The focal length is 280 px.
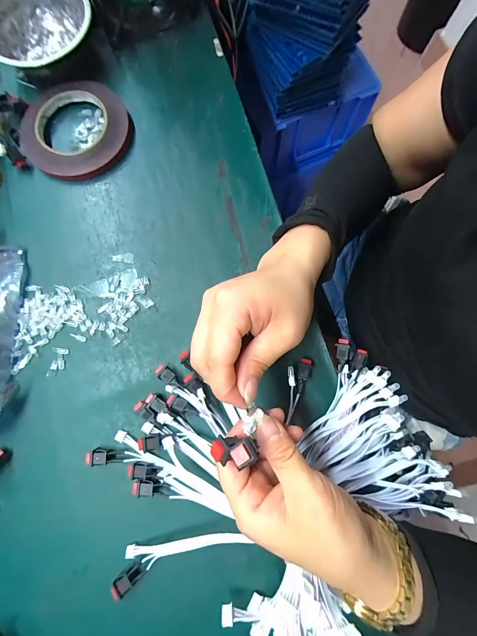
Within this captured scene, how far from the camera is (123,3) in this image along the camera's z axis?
0.33 m

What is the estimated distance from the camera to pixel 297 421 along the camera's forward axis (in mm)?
262

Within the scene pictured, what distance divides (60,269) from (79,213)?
6.7 cm

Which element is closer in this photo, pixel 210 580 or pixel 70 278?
pixel 210 580

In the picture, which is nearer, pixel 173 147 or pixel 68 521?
pixel 68 521

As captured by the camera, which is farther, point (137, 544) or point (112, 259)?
point (112, 259)

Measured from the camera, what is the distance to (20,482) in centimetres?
26.0

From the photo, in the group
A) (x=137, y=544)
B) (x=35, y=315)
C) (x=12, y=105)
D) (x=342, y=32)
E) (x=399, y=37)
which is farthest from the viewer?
(x=399, y=37)

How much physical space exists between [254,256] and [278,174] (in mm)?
639

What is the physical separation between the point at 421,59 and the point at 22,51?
171.2 centimetres

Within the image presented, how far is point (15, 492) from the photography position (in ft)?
0.85

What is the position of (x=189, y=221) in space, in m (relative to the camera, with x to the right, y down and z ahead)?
(-0.054, -0.105, 0.306)

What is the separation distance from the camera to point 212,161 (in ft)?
1.04

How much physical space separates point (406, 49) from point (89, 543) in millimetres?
2083

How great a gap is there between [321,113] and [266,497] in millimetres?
859

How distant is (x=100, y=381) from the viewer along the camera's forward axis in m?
0.27

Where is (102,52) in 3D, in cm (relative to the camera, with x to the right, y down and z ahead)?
(-17.0, -33.2, 34.8)

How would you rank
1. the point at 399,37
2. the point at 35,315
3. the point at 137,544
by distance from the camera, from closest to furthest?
the point at 137,544, the point at 35,315, the point at 399,37

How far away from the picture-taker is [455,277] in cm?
18.4

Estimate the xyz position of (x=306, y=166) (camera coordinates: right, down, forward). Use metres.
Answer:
(0.216, -0.483, 0.887)

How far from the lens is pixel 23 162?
0.32 meters

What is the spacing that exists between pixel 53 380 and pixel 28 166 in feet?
0.81

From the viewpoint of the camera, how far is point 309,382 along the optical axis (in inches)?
10.83
